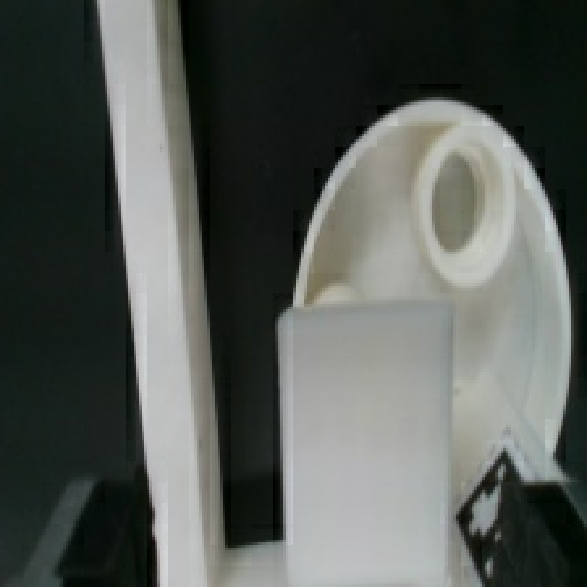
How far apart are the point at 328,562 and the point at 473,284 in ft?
0.29

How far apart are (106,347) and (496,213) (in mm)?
168

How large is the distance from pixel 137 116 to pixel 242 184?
4.6 cm

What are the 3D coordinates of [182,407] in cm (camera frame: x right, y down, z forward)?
(-4.4, 2.6, 15.9)

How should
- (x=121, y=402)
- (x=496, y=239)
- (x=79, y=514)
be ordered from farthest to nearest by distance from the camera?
(x=121, y=402), (x=496, y=239), (x=79, y=514)

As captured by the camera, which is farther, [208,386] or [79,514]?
[208,386]

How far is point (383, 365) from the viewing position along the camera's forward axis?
0.09 metres

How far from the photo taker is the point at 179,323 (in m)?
0.16

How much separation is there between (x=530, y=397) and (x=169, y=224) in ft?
0.49

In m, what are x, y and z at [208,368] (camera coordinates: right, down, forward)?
(-0.039, 0.020, 0.182)

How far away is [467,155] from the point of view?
0.527 ft

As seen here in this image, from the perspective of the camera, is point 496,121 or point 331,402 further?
point 496,121

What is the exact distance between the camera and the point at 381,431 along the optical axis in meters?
0.09

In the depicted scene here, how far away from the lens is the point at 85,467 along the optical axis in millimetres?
196

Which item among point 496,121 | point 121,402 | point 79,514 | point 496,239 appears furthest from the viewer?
point 121,402

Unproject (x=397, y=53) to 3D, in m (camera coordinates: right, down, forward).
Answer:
(0.041, -0.055, 0.171)

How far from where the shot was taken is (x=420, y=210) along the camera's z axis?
6.07 inches

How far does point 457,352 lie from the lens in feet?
0.57

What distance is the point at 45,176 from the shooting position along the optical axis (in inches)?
7.26

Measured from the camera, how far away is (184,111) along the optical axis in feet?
0.56

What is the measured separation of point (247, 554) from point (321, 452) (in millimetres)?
117

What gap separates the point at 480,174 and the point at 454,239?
0.061ft
